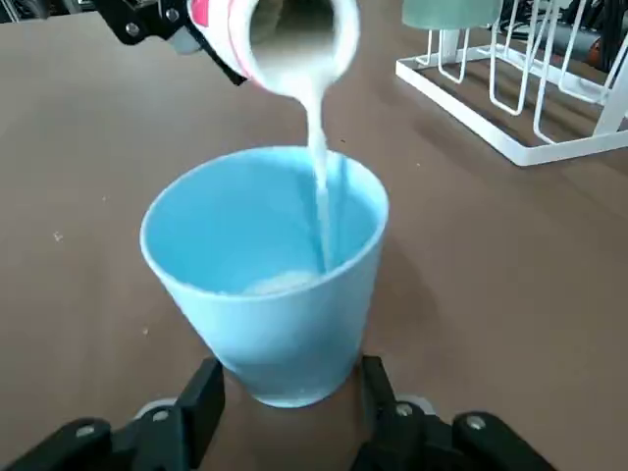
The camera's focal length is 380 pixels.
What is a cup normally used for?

A cup is normally used for holding and drinking liquids.

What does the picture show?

A robot gripper tips a container to pour a white substance into a blue cup on a brown surface, with a white wire rack nearby and another black gripper in front.

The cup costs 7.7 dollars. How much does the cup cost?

The cup costs 7.7 dollars.

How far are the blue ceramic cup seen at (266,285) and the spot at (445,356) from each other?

0.086 m

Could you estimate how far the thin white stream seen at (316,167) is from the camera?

0.131 m

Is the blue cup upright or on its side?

The blue cup is standing upright.

